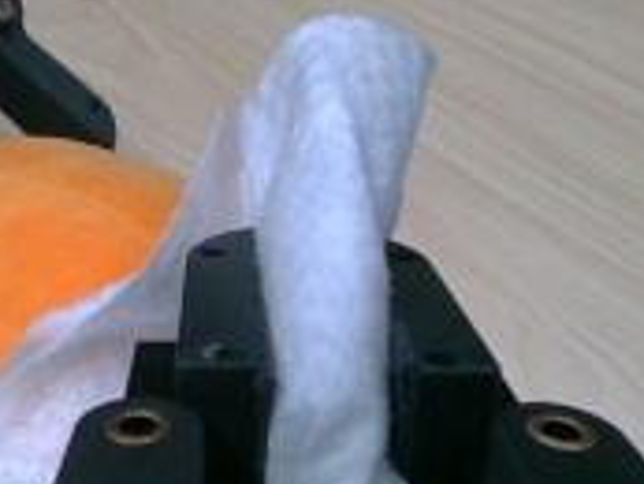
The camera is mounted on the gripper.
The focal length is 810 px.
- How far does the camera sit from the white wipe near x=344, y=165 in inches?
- 3.6 inches
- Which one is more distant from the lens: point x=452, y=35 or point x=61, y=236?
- Point x=452, y=35
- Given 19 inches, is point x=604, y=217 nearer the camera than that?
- Yes
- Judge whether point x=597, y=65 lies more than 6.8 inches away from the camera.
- Yes
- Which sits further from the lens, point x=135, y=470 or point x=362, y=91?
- Point x=362, y=91
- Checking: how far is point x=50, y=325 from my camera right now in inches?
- 3.9 inches
